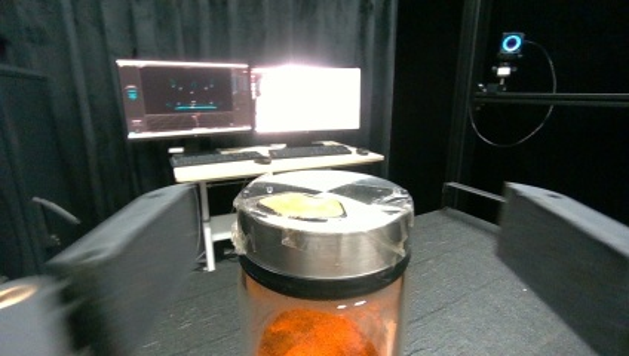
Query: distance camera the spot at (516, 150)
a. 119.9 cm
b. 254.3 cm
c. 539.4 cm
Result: a
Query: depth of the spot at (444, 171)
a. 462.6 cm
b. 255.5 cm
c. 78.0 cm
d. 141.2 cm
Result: d
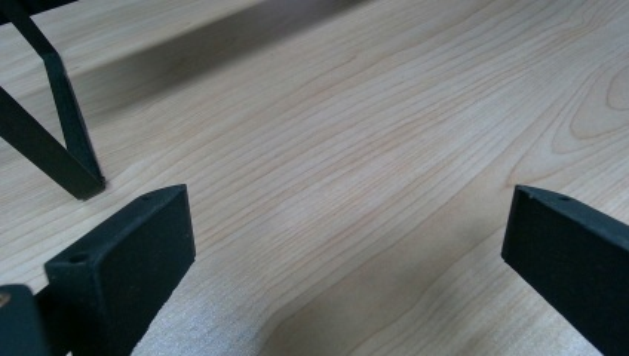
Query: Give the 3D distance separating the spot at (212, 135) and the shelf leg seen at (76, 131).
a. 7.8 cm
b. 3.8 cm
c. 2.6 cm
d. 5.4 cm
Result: d
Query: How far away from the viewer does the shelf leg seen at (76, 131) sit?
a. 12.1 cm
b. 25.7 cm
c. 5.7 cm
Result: a
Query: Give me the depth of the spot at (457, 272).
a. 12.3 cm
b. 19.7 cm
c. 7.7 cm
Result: c
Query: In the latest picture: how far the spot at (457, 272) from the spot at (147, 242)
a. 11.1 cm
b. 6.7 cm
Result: b
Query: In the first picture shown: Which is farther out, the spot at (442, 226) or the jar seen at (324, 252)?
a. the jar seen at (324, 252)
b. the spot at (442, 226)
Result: b
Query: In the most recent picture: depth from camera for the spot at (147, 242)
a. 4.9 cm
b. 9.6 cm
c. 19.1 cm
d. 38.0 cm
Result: a
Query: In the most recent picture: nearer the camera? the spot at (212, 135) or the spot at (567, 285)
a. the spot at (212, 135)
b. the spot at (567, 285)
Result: b
